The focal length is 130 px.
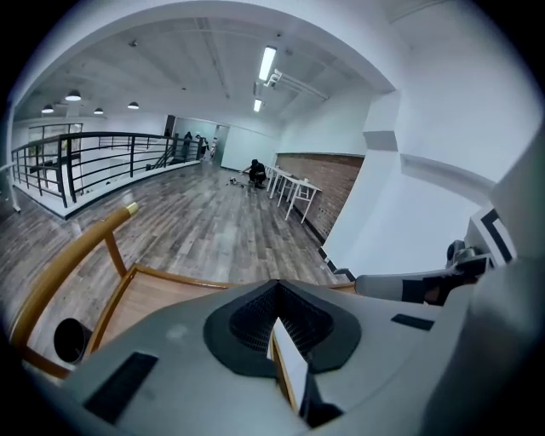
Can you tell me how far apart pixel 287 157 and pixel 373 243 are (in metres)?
4.07

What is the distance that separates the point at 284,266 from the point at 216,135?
529.2 centimetres

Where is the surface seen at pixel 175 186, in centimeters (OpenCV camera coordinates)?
(-211.8, -67.3, 231.1)

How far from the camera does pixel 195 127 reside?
3.83m

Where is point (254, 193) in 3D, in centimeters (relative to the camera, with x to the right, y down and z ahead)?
(-57.1, -64.5, 341.9)

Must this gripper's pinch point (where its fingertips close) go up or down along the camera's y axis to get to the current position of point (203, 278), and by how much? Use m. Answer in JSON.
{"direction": "down", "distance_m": 0.430}

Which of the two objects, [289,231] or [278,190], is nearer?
[289,231]

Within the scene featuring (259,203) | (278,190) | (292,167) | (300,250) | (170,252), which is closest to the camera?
(170,252)

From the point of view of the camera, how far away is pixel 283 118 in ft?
14.82

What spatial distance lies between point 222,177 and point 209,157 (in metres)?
1.42

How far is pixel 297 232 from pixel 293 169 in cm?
231.6

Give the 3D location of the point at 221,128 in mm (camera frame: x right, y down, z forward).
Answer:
(-2062, -3452, 4180)

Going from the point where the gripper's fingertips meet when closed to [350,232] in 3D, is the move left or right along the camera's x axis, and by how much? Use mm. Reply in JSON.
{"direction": "right", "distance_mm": 827}

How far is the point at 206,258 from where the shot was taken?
3.544ft

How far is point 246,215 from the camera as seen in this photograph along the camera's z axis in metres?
2.13

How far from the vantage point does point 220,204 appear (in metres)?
2.19

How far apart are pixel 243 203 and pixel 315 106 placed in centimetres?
309.6

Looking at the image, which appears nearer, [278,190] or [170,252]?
[170,252]

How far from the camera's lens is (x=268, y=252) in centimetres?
144.5

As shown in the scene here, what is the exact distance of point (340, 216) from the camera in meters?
1.51

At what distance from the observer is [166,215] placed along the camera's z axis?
4.551ft

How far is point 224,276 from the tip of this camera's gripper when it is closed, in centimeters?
107.1

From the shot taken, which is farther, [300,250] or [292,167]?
[292,167]

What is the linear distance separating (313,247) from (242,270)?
113.3 cm

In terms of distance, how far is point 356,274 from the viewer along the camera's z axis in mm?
1299

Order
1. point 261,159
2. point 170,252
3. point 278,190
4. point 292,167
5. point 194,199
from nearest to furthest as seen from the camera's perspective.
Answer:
point 170,252
point 194,199
point 292,167
point 278,190
point 261,159

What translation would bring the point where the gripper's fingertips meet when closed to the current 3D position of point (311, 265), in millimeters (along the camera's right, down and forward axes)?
(417, 514, 1340)
